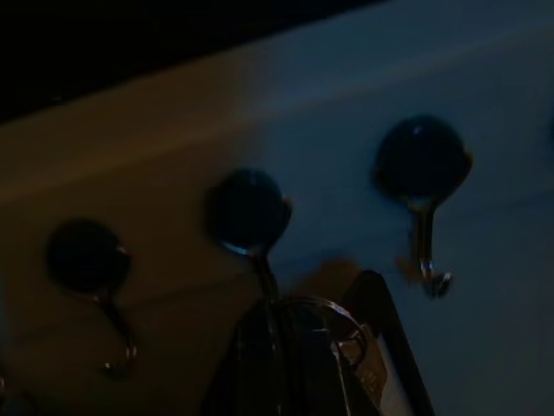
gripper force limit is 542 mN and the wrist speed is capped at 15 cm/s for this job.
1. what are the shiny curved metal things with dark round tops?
they're hooks for hanging things on.
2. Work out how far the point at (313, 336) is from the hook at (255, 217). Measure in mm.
That's roughly 33 millimetres.
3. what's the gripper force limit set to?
the gripper force limit is 542 mN.
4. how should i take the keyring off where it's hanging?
lift the ring up until it clears the upturned tip, then pull it away gently.
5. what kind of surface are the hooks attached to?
a pale, flat board or rail
